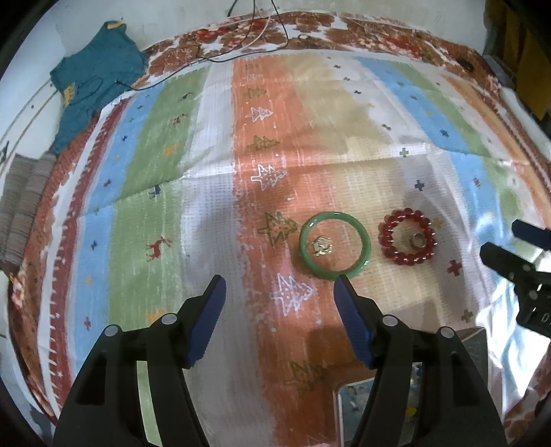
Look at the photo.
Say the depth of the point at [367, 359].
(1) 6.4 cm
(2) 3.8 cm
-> 1
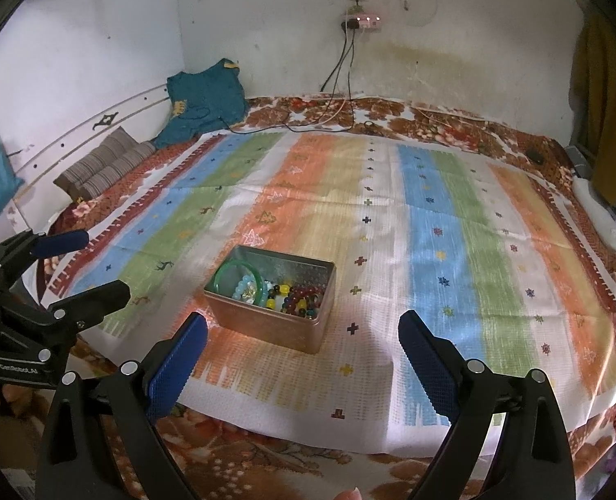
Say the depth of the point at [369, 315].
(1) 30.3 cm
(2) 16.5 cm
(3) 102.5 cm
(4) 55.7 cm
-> 1
